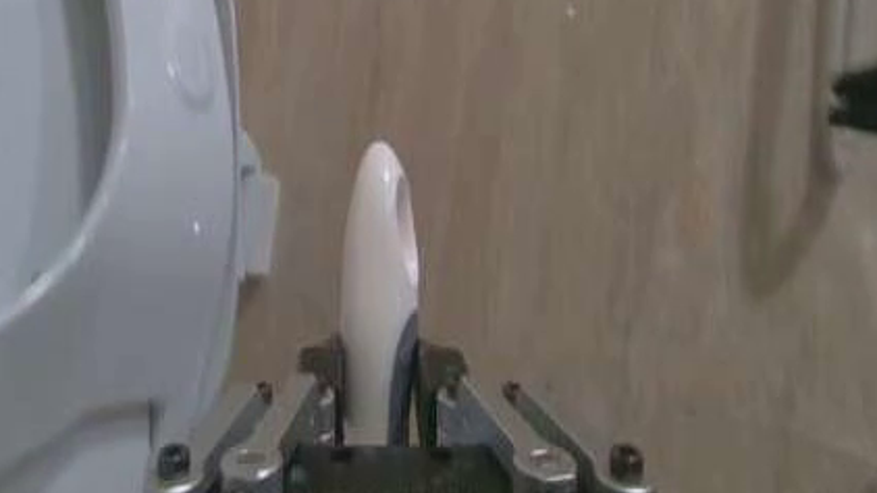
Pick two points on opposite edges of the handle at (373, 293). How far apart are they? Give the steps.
Real size ≈ 2.3 cm
Edges: (340, 292), (417, 295)
Size in pixels = √((417 − 340)² + (295 − 292)²) = 77 px
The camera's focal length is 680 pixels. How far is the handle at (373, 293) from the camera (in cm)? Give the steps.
Distance = focal length × real size / size in pixels = 680 × 2.3 / 77 = 20.3 cm
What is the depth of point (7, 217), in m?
0.38
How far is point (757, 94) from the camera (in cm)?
53.5
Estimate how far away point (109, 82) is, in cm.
40.0
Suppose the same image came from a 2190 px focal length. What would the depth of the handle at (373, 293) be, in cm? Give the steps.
Distance = focal length × real size / size in pixels = 2190 × 2.3 / 77 = 65.4 cm
